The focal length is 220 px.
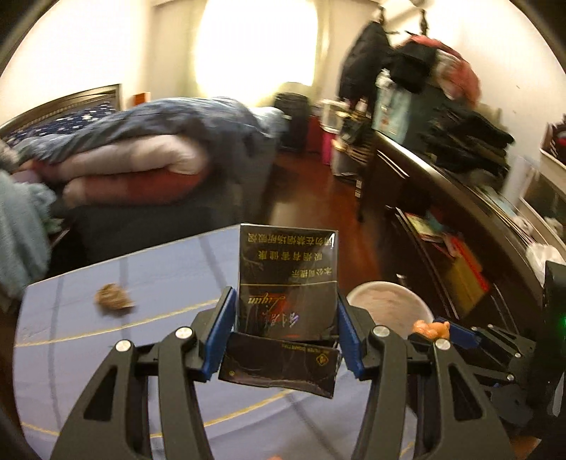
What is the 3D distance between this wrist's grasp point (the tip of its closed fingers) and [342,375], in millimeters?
173

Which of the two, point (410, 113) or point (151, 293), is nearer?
point (151, 293)

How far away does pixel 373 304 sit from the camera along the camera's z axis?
48.5cm

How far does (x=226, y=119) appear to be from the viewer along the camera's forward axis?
417 millimetres

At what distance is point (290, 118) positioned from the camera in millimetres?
2345

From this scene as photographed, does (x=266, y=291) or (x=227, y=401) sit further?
(x=227, y=401)

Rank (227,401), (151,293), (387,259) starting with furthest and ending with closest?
1. (387,259)
2. (151,293)
3. (227,401)

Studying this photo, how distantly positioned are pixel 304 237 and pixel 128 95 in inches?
130.53

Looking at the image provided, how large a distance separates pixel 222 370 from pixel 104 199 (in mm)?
603

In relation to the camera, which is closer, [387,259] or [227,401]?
[227,401]

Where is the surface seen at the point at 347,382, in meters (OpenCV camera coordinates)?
(0.076, 0.175, 0.207)

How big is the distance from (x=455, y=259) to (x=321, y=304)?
816mm

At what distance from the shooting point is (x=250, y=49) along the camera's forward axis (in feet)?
6.632

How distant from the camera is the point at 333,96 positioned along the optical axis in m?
2.425

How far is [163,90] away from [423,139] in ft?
10.757

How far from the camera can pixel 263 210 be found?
57.28 inches

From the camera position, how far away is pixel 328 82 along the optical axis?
2.310 metres

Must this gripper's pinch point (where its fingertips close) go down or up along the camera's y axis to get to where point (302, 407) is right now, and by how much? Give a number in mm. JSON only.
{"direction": "down", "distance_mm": 154}

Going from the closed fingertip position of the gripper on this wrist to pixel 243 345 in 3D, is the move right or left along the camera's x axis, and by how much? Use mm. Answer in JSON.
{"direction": "left", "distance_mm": 19}

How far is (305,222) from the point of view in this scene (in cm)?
141.3

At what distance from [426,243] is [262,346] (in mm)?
831

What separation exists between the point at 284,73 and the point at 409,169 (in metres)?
2.383

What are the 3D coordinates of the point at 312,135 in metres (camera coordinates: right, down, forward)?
(0.354, -1.247, 2.508)

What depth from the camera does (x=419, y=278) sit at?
669 mm

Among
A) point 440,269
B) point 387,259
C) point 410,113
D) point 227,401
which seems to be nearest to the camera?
point 227,401

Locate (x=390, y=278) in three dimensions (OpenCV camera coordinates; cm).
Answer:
(49.2, 20.0, 91.2)

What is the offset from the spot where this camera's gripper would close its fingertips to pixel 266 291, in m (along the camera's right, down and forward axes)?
(-0.008, -0.007, -0.026)
